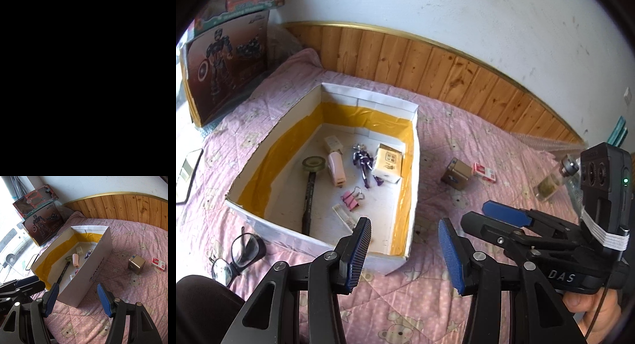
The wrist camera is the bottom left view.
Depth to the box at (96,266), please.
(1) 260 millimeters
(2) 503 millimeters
1

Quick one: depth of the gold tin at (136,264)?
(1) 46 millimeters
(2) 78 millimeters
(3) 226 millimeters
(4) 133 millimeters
3

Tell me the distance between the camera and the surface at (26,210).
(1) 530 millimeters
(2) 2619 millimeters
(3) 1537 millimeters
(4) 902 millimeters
1

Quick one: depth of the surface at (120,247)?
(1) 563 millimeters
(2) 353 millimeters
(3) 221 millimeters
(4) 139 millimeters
2

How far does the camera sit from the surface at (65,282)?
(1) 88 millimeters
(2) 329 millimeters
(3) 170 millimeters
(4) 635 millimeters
2

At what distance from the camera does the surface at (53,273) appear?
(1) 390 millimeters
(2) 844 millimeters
1

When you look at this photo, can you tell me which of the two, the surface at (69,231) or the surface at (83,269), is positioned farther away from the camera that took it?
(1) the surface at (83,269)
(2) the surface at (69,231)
2

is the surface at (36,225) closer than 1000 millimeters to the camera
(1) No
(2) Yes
2

